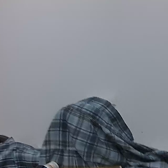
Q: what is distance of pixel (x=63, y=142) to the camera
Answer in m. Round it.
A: 0.45 m
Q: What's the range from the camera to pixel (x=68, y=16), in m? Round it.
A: 0.64 m
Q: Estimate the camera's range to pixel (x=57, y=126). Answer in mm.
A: 454 mm
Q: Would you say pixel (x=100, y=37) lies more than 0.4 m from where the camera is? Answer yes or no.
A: yes
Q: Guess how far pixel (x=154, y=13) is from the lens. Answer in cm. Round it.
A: 56 cm
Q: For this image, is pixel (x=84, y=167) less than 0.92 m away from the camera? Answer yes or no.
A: yes
